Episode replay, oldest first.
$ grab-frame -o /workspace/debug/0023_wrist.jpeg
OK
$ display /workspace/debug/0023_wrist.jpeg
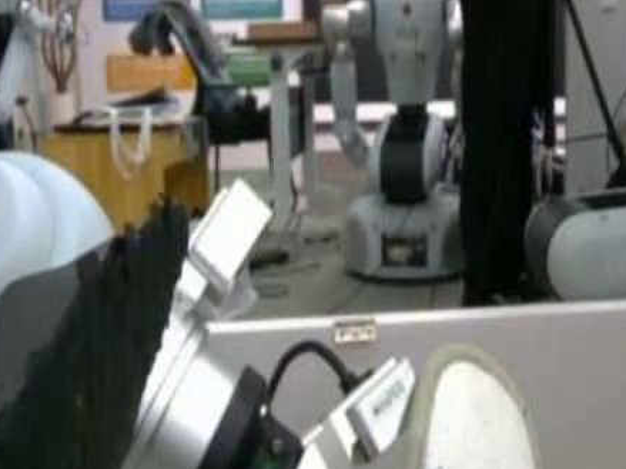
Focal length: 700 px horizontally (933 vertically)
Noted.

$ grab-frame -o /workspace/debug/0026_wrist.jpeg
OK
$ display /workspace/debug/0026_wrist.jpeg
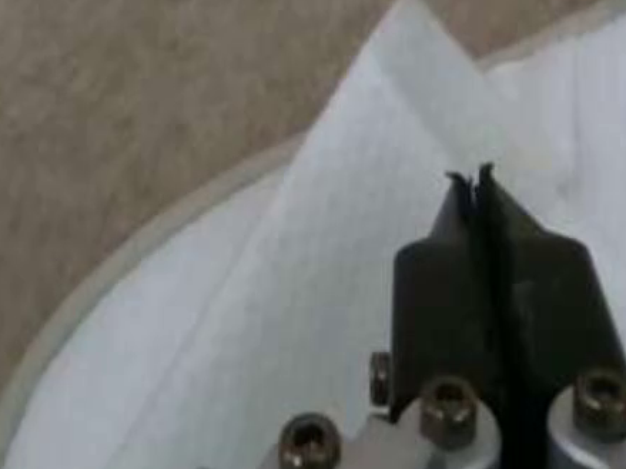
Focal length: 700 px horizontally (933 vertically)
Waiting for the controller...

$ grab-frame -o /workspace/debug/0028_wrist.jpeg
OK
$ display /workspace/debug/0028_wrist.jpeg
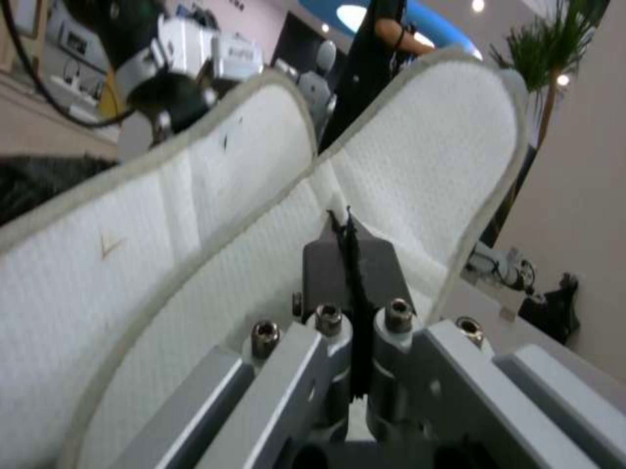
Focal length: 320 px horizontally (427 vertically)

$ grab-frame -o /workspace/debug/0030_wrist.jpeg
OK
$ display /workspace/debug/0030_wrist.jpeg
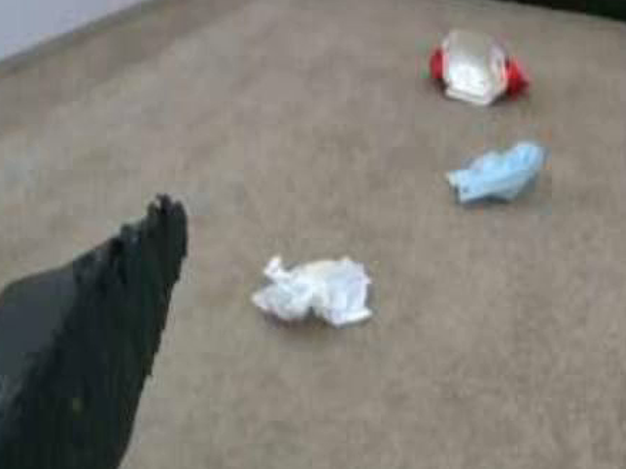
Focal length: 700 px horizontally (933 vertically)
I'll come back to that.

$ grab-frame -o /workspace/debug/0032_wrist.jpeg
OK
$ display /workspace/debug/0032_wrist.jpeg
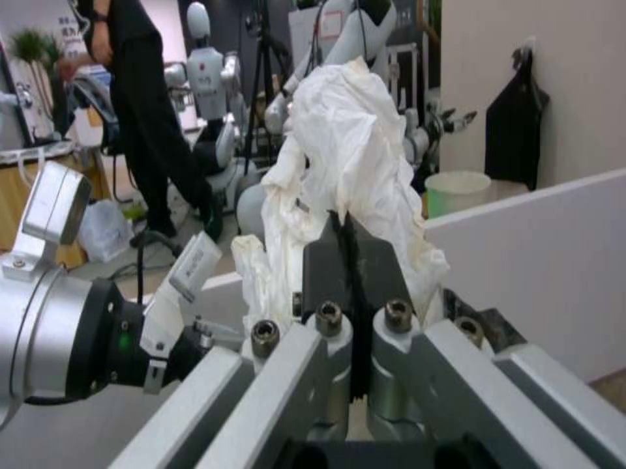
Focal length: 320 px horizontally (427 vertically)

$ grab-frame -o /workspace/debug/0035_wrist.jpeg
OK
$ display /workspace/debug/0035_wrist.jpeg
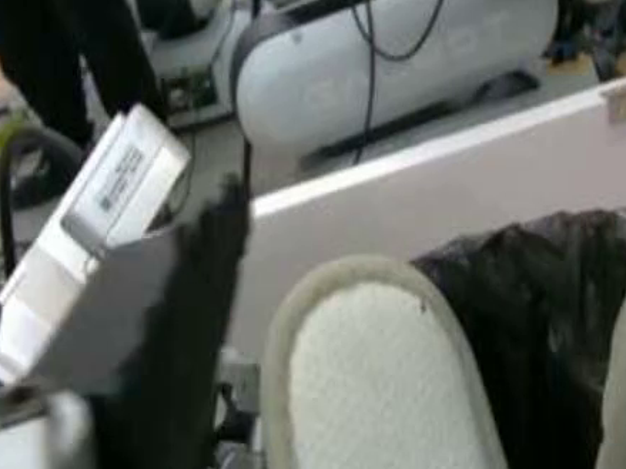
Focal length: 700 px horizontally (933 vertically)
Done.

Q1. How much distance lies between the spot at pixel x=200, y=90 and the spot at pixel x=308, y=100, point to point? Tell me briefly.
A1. The distance is about 1.40 m.

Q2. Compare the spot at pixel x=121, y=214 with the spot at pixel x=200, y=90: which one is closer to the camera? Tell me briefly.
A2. Looks like the spot at pixel x=121, y=214.

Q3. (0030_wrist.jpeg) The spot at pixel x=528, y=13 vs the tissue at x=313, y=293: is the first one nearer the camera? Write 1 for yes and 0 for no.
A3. 0

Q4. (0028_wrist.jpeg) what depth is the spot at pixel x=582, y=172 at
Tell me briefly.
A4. The camera is 1.64 m from the spot at pixel x=582, y=172.

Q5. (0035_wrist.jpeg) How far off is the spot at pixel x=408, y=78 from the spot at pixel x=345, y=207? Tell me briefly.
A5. Just about 0.58 m.

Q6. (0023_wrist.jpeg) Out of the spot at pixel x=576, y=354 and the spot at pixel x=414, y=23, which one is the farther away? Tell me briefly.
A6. The spot at pixel x=414, y=23, by depth.

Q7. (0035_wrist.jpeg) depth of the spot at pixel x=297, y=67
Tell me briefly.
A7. I'd estimate 1.05 m.

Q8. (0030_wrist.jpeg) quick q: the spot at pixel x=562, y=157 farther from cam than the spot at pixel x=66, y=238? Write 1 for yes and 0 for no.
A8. 1

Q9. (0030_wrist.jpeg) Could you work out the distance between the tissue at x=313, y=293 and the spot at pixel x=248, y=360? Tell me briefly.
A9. About 0.07 m.

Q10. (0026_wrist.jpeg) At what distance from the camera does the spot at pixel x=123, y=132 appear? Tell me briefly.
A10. Depth: 0.21 m.

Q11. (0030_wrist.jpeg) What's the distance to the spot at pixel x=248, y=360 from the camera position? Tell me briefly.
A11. Somewhere near 0.61 m.

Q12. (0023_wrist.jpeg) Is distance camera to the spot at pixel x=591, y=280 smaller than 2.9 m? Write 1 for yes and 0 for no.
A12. 1

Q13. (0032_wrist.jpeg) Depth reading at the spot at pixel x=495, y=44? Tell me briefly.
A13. The spot at pixel x=495, y=44 sits about 1.38 m away.

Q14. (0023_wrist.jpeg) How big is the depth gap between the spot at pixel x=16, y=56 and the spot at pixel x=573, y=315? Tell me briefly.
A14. Roughly 2.81 m farther from the camera.

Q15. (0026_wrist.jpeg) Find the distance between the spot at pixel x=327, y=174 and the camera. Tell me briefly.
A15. Maybe 0.14 m.

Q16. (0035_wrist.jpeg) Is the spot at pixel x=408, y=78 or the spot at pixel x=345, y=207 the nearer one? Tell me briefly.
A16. The nearer one is the spot at pixel x=345, y=207.

